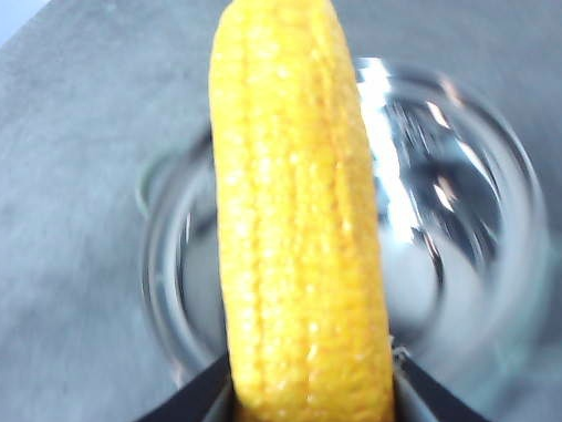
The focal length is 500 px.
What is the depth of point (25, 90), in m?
0.657
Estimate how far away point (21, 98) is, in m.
0.651
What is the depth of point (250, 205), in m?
0.103
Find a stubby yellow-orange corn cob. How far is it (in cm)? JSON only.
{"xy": [298, 237], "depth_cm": 10.1}
